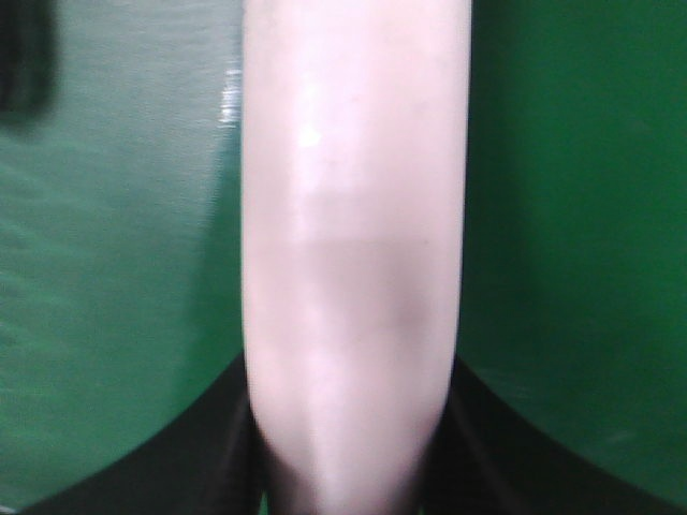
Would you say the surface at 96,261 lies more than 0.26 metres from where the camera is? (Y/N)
N

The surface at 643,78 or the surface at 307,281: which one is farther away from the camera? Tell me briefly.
Looks like the surface at 643,78.

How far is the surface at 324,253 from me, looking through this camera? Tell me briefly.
The surface at 324,253 sits about 0.083 metres away.

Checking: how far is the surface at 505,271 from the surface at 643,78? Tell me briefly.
It's about 0.080 metres.

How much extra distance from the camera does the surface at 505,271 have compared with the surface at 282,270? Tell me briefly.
The surface at 505,271 is farther by 0.109 metres.

